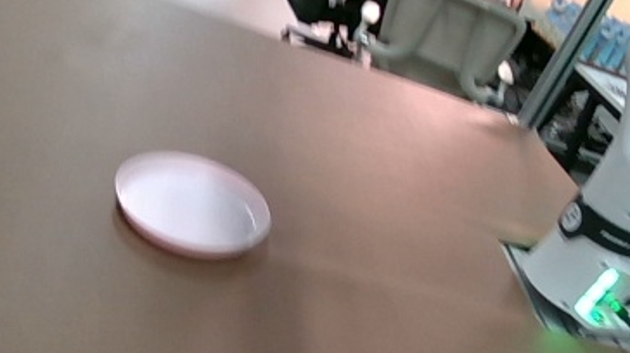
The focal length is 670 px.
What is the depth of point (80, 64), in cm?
102.2
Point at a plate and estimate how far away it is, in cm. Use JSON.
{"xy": [186, 201], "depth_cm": 80.2}
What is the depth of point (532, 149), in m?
1.464
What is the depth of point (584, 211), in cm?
88.3
